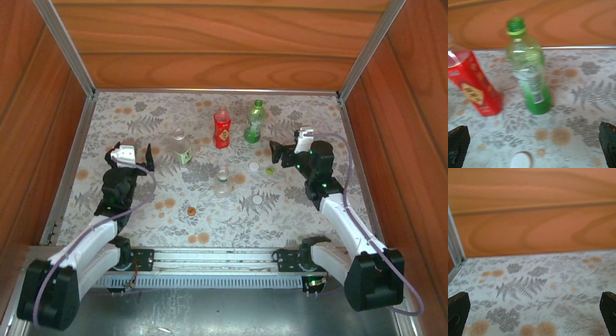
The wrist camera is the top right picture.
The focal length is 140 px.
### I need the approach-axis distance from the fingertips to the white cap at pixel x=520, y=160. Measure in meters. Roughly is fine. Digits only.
0.10

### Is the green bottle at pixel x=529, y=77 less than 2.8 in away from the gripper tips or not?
no

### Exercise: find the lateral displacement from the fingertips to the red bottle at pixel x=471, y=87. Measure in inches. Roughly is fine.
left: 5

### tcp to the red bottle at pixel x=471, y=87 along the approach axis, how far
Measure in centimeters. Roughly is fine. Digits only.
17

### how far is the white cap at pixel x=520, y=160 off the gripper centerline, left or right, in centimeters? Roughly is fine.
left: 2

